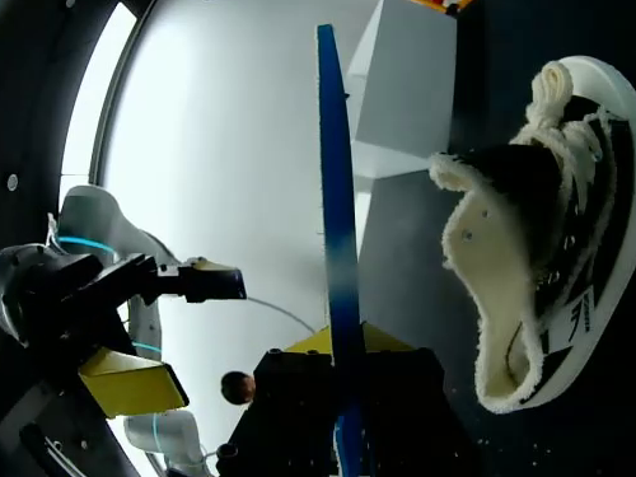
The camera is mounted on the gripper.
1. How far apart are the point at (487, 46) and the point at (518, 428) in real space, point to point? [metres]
Looks like 0.44 meters.
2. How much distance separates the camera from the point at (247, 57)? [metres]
It's roughly 1.41 meters from the lens.
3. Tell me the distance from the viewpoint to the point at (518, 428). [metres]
Approximately 0.14 meters.
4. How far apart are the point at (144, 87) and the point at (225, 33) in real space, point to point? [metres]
I'd say 0.69 meters.
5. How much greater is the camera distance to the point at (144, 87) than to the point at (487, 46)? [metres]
Around 1.17 meters deeper.
